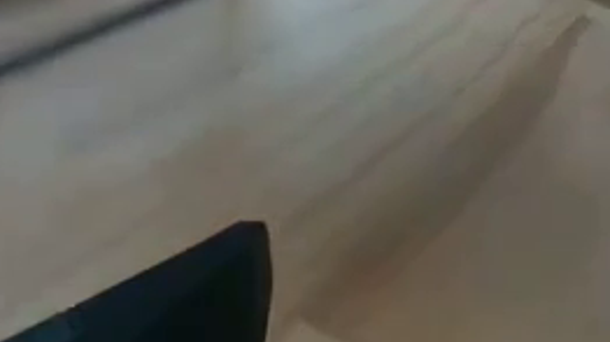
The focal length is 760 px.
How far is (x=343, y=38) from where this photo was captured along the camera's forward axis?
46.6cm

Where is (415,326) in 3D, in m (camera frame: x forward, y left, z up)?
(0.284, -0.042, -0.059)

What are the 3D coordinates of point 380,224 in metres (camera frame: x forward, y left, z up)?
(0.329, -0.034, -0.023)

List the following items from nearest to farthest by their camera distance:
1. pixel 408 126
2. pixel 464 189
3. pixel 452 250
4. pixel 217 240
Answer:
pixel 217 240, pixel 452 250, pixel 464 189, pixel 408 126

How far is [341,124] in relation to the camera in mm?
388

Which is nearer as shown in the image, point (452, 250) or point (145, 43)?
point (452, 250)

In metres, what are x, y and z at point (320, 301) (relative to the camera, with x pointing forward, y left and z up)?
(0.289, -0.007, -0.049)

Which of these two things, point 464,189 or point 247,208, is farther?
point 464,189

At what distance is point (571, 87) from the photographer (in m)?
0.467

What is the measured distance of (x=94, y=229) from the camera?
1.001ft

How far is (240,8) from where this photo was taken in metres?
0.474

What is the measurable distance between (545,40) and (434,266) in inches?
10.70

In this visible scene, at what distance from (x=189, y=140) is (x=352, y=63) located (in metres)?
0.125

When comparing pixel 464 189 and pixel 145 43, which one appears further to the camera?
pixel 145 43

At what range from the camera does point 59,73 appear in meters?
0.386

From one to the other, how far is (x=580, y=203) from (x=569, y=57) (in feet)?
0.577

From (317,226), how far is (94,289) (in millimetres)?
88

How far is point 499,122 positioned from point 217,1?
18.8cm

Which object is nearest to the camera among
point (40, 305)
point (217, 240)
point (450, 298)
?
point (217, 240)

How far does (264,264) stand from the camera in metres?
0.104

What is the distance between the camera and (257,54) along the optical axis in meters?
0.432

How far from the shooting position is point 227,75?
16.07 inches

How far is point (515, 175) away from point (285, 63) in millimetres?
144
